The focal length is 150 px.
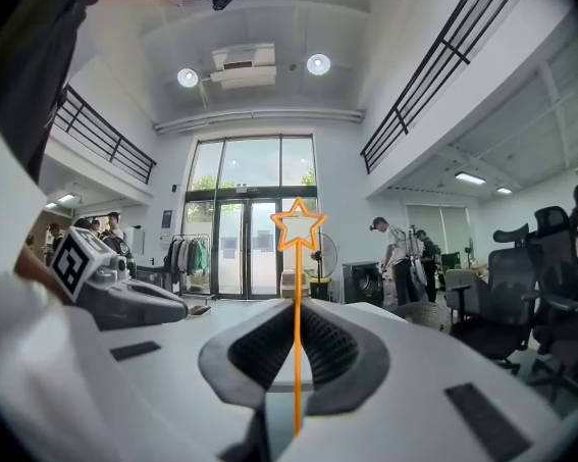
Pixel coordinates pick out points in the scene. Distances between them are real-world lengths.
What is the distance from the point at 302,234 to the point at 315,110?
3.480 metres

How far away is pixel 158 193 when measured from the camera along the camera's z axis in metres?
3.556

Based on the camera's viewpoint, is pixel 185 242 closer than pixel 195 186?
Yes

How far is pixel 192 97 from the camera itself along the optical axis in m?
3.469

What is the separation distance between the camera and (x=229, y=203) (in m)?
3.901

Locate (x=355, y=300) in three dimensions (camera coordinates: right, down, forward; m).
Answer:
(1.188, 1.275, 2.536)

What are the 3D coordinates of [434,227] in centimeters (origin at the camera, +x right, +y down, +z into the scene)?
(449.6, -3.1, 362.4)

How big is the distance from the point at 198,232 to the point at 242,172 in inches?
78.63

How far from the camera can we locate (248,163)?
4.086m

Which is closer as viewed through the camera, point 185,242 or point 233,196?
point 185,242

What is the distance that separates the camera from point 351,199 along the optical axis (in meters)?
3.620

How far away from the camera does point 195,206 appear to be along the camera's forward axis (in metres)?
3.872

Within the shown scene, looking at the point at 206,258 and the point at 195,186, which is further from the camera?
the point at 195,186

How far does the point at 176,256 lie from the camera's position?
121.00 inches

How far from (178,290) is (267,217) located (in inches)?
118.86

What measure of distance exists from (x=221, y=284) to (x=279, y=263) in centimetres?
156.0

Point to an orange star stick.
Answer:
(297,270)

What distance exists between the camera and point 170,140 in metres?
3.812
